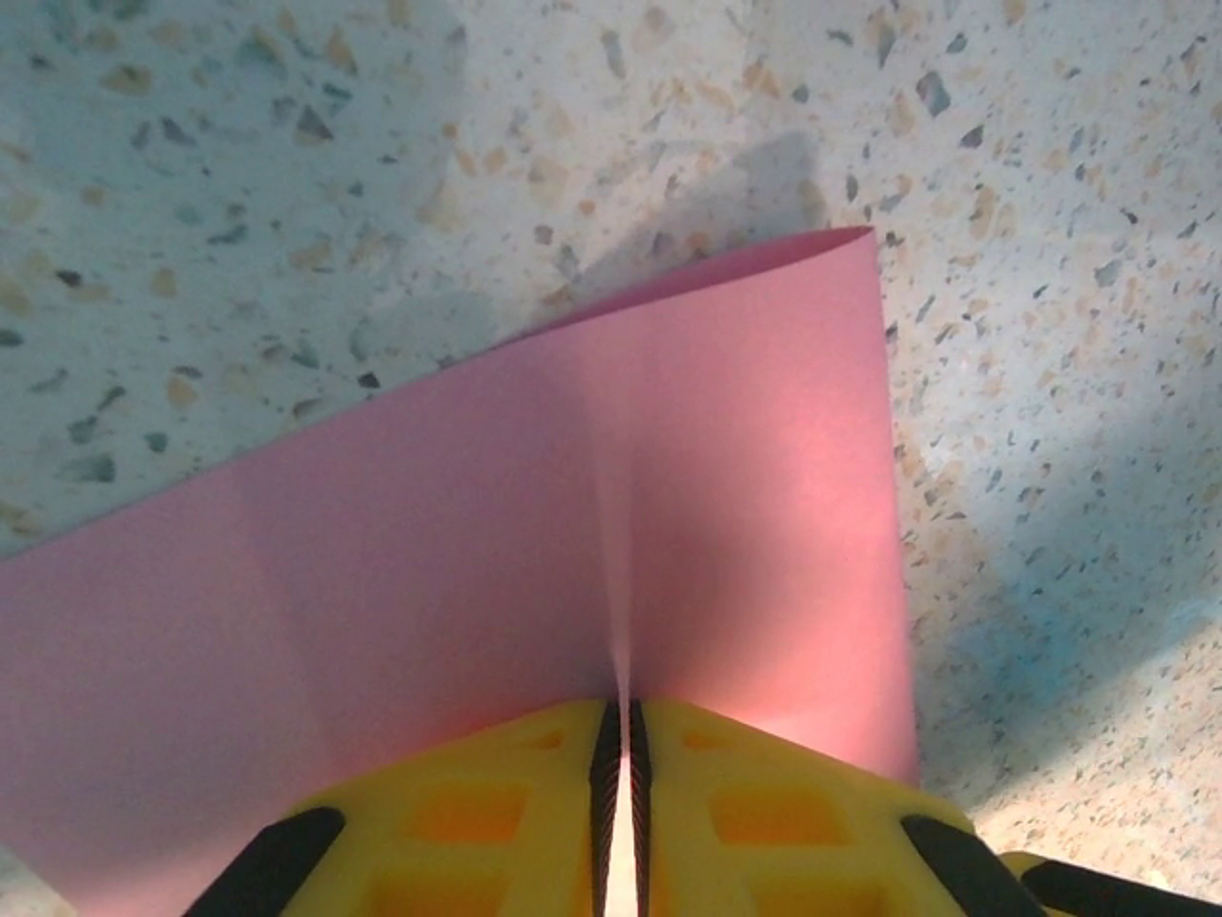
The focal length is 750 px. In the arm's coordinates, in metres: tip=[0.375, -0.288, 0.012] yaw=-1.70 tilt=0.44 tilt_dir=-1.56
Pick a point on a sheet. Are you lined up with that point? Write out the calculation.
Sheet: at (478, 554)
Where the gripper would land: (620, 730)
Gap right in the picture ≈ -0.016 m
Gap up in the picture ≈ 0.029 m
Picture right, in the arm's axes = (cos(yaw), sin(yaw)) = (cos(-1.70), sin(-1.70)) = (-0.129, -0.992)
Picture up, in the arm's axes = (-sin(yaw), cos(yaw)) = (0.992, -0.129)
Move = gap right · picture right + gap up · picture up = -0.016 · (-0.129, -0.992) + 0.029 · (0.992, -0.129) = (0.031, 0.012) m
Goal = tip + move = (0.375, -0.288) + (0.031, 0.012) = (0.406, -0.276) m
Length of the move = √(0.031² + 0.012²) = 0.033 m
Lined up (within 0.02 m)? 0.033 ≥ 0.02, so no
